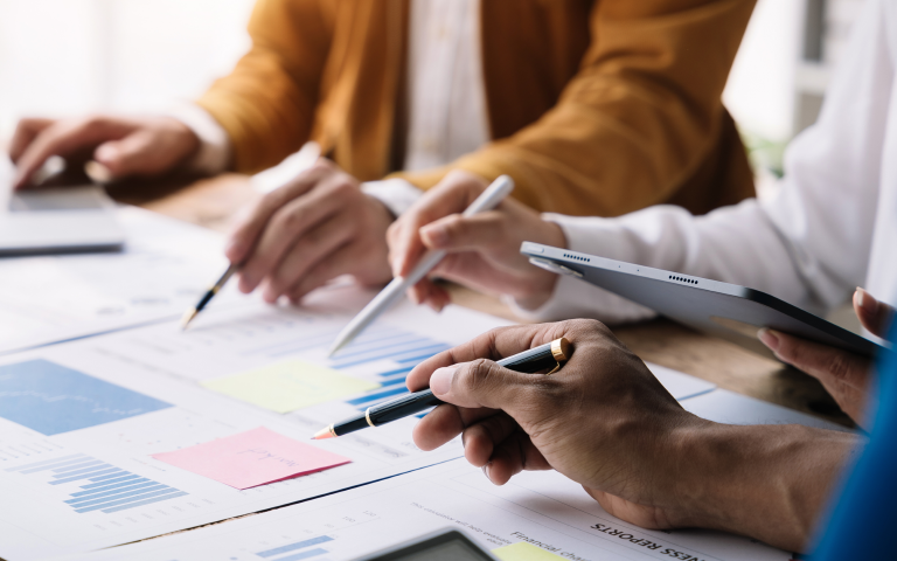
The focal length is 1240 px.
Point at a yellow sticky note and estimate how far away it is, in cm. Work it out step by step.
Pixel: (289, 386)
Edges: (202, 383), (377, 383)
Apparent size = 377 − 202 = 175 px
True size ≈ 10.1 cm
Depth = focal length × true size / apparent size = 1240 × 10.1 / 175 = 71.6 cm
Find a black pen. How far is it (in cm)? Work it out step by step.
Pixel: (429, 400)
Edges: (312, 437), (569, 346)
Apparent size = √((569 − 312)² + (437 − 346)²) = 273 px
True size ≈ 13.1 cm
Depth = focal length × true size / apparent size = 1240 × 13.1 / 273 = 59.5 cm
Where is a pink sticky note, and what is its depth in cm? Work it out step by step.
Pixel: (251, 459)
Edges: (155, 457), (349, 459)
Apparent size = √((349 − 155)² + (459 − 457)²) = 194 px
True size ≈ 9.7 cm
Depth = focal length × true size / apparent size = 1240 × 9.7 / 194 = 62.0 cm
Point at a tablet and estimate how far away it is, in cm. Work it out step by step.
Pixel: (699, 298)
Edges: (520, 249), (881, 347)
Apparent size = √((881 − 520)² + (347 − 249)²) = 374 px
True size ≈ 18.3 cm
Depth = focal length × true size / apparent size = 1240 × 18.3 / 374 = 60.7 cm
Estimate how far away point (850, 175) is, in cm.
86.9
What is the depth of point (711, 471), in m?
0.538
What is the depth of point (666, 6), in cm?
101.0
